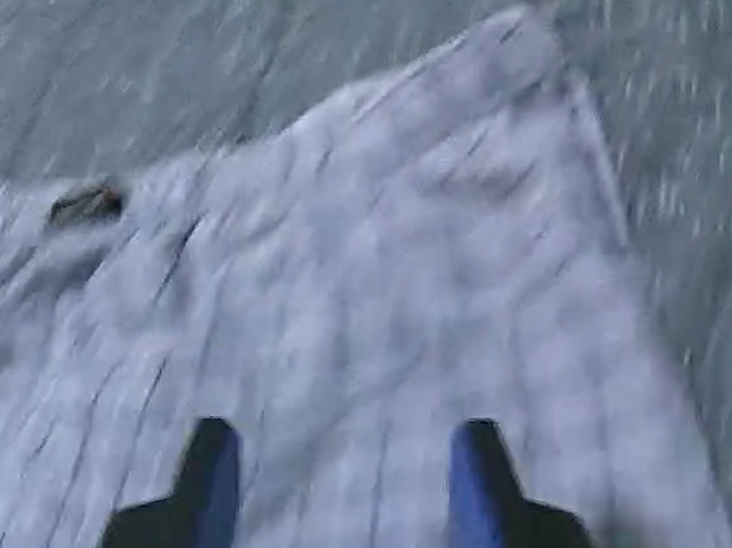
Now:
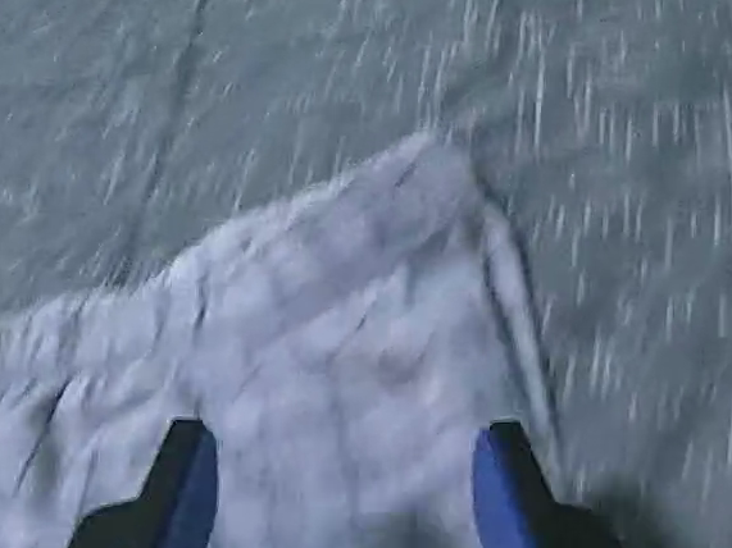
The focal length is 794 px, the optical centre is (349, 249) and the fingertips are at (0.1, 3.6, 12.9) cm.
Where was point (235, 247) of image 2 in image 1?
[354, 105]
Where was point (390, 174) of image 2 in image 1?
[496, 33]
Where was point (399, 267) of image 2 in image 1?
[503, 108]
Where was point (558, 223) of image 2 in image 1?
[627, 89]
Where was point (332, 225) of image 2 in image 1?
[449, 71]
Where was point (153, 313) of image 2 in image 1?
[280, 157]
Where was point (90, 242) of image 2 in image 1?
[210, 114]
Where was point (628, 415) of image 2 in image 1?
[692, 233]
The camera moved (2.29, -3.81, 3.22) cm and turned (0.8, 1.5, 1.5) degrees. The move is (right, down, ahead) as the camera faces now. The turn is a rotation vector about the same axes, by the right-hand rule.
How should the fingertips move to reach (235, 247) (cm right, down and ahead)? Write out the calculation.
Same point in image 1: (354, 105)
Lens distortion: small
With the camera's turn undone = (354, 105) rotated by (-0.8, -1.5, -1.5) degrees = (330, 117)
Shift in y = 117 - 247 = -130 px
Pixels from centre = 117 - 249 = -132 px
Depth = (focal length * move down - pixels from centre * move ahead) / shift = (794 * (-3.81) - (-132) * 3.22) / (-130) = (-3025.14 - (-425.04)) / (-130) = -2600.1 / (-130) = 20.0 cm
Right of the camera = (x - centre x) * depth / focal length = (235 - 349) * 20.0 / 794 = -2.9 cm
Down from the camera = (y - centre y) * depth / focal length = (247 - 249) * 20.0 / 794 = -0.1 cm
Offset = (right, down, depth) - fingertips = (-2.9, -0.1, 20.0) - (0.1, 3.6, 12.9) = (-3.0, -3.7, 7.1) cm
Between the fingers? no
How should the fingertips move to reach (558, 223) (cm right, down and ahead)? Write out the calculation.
Same point in image 1: (627, 89)
Lens distortion: too large to triangulate
Estimated depth: about 17.8 cm
Right of the camera = (x - centre x) * depth / focal length = (558 - 349) * 17.8 / 794 = 4.7 cm
Down from the camera = (y - centre y) * depth / focal length = (223 - 249) * 17.8 / 794 = -0.6 cm
Offset = (right, down, depth) - fingertips = (4.7, -0.6, 17.8) - (0.1, 3.6, 12.9) = (4.6, -4.2, 4.9) cm
Between the fingers? no
